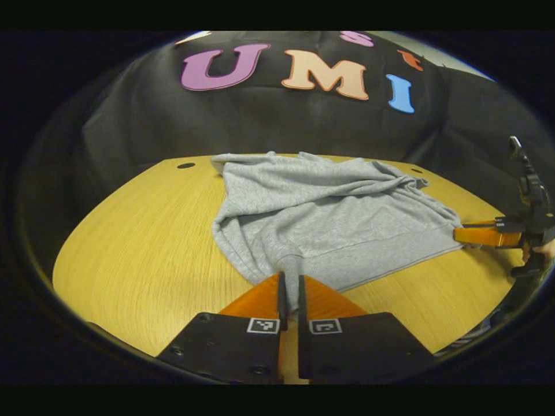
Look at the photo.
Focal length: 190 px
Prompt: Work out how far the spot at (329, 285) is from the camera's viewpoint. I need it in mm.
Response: 145 mm

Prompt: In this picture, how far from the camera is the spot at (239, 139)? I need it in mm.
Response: 651 mm

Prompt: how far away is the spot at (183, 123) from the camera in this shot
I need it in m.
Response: 0.575 m

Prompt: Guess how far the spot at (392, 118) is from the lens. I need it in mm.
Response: 674 mm

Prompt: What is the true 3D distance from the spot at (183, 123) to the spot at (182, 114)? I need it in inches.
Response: 1.7 in

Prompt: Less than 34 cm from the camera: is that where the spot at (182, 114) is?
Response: no

